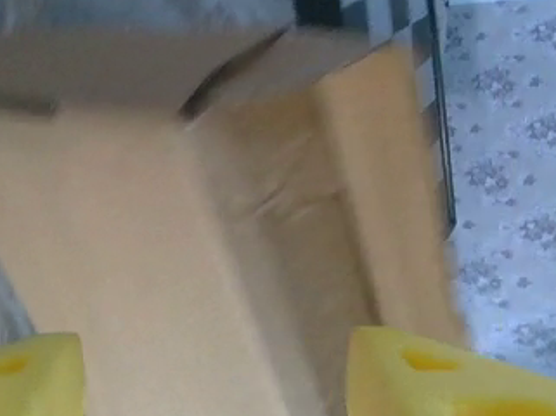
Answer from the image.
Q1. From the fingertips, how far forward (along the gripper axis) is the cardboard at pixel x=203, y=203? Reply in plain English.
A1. Roughly 0.080 metres ahead of the tips.

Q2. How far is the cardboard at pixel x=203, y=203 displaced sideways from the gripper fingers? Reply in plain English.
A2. Just about 0.002 metres left.

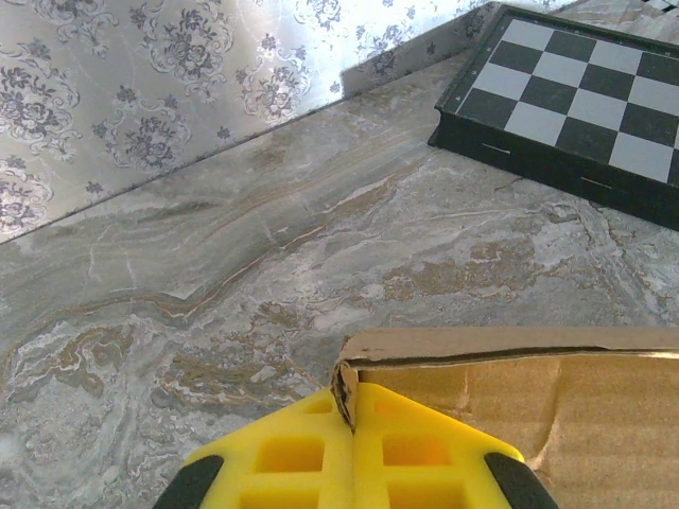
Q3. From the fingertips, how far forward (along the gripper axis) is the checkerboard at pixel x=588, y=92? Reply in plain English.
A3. Roughly 0.306 metres ahead of the tips.

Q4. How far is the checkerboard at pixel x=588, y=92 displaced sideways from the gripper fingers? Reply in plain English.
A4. Just about 0.201 metres right.

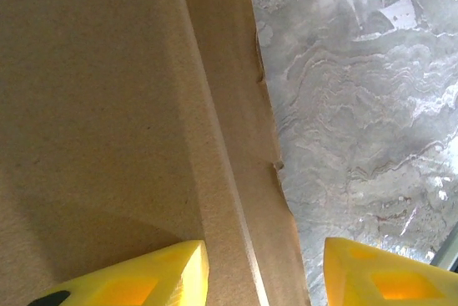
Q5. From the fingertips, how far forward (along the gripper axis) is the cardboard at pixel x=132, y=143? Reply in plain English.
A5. Roughly 0.006 metres ahead of the tips.

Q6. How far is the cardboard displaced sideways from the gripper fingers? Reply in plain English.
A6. Just about 0.034 metres left.

